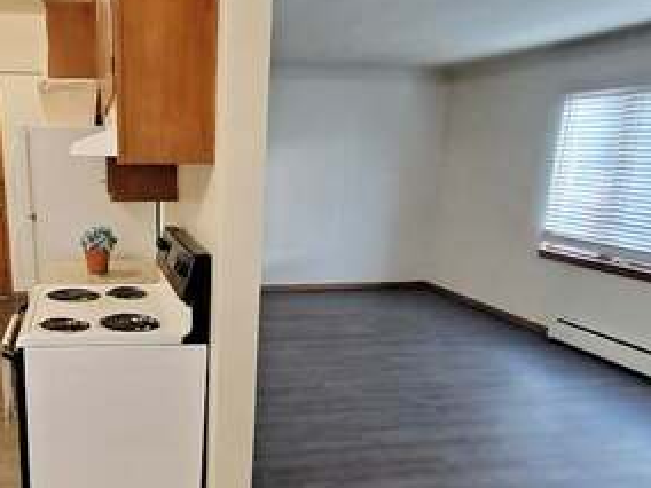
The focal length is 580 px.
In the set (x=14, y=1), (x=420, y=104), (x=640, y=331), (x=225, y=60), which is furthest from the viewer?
(x=420, y=104)

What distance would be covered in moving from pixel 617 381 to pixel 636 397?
284 mm

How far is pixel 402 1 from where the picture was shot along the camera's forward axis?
3706 mm

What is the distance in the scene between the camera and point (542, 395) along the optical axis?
4.03 m

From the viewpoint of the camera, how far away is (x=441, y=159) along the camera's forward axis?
6906mm

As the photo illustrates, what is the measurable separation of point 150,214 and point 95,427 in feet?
7.87

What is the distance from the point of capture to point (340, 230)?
659 centimetres

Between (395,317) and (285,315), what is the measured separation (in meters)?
1.03

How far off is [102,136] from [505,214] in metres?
4.49

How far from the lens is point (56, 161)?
152 inches

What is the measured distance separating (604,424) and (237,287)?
2712 millimetres

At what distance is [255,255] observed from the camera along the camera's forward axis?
184 cm

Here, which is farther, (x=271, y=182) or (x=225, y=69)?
(x=271, y=182)

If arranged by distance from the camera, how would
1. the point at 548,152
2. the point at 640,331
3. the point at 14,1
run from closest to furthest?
the point at 14,1
the point at 640,331
the point at 548,152

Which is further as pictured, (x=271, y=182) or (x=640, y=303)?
(x=271, y=182)

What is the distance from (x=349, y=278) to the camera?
22.0 ft

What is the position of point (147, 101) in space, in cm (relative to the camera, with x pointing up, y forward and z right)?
(44, 178, -56)

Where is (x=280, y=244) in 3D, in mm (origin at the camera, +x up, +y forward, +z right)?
(-21, 6340, -545)

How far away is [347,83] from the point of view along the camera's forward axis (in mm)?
6414

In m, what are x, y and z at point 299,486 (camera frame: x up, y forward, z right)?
(-1.13, 2.61, -0.14)

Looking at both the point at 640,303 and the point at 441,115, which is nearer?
the point at 640,303

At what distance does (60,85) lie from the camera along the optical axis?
11.2ft

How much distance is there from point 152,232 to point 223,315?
241 cm
